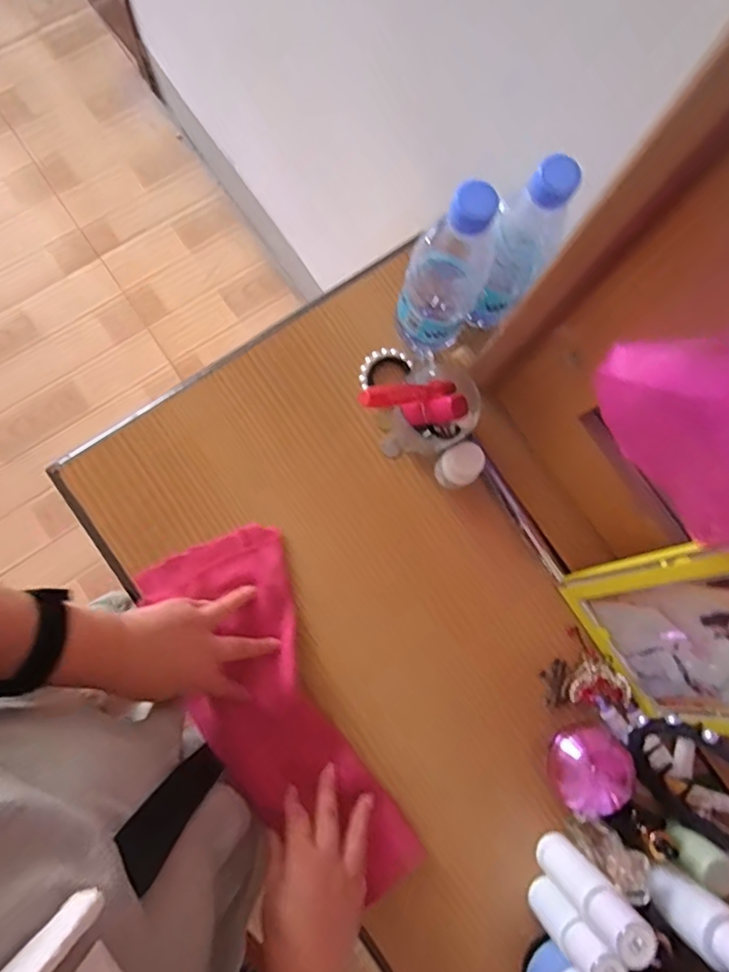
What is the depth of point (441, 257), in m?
0.457
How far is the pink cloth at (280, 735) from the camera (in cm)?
52.9
